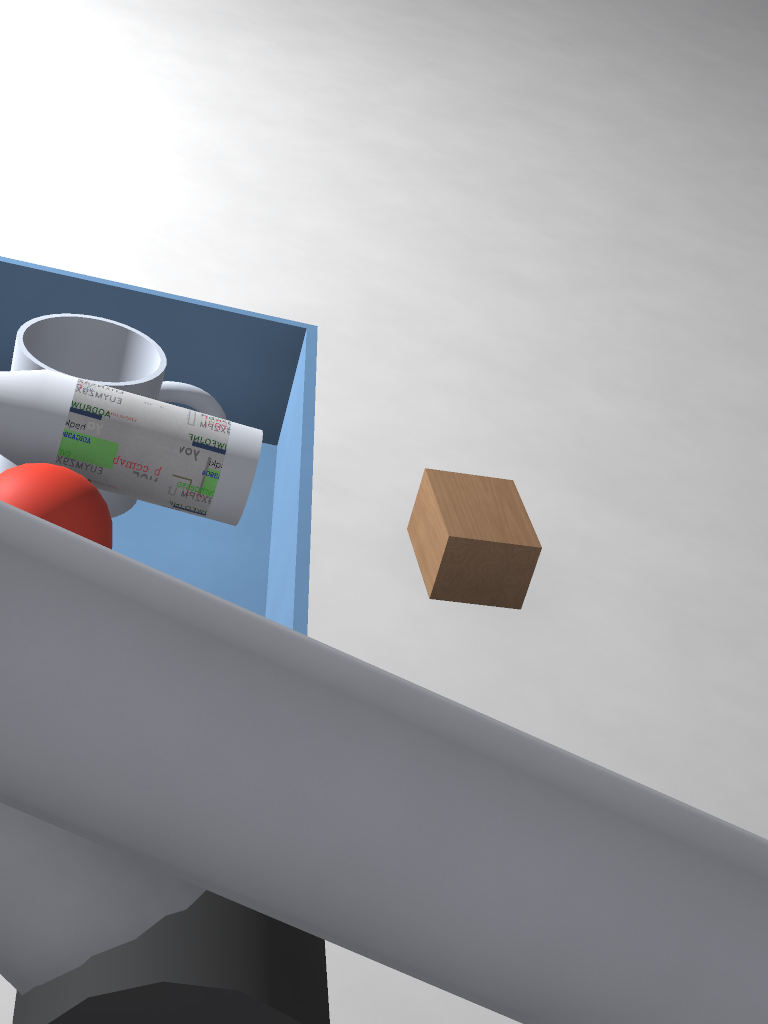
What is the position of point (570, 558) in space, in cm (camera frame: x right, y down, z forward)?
(10.0, 2.5, 98.9)

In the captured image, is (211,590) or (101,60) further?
(101,60)

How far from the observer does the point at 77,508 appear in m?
0.784

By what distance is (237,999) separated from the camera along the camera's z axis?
436mm

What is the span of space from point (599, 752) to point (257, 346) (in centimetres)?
29.1

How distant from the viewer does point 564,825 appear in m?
0.410

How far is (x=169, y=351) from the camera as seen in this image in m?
0.979

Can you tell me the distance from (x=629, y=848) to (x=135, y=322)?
0.613 metres

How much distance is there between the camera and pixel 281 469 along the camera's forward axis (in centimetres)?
94.7

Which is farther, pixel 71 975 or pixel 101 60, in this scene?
pixel 101 60

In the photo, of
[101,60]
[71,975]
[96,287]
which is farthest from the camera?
[101,60]

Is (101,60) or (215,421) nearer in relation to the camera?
(215,421)

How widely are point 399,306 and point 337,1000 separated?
636mm

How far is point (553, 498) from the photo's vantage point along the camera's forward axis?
104.3 cm

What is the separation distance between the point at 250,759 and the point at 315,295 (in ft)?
2.719

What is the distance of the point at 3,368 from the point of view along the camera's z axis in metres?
0.983

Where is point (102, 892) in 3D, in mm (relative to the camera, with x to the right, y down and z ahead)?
(-67, 90, 439)

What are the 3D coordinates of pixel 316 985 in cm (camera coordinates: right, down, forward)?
(-1.7, 11.9, 46.5)

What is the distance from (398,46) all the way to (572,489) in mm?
818

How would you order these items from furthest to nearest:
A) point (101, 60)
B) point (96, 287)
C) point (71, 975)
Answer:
1. point (101, 60)
2. point (96, 287)
3. point (71, 975)

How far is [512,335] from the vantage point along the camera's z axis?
1.227 metres

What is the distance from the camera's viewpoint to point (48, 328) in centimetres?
90.6

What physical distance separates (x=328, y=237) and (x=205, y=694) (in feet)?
3.038
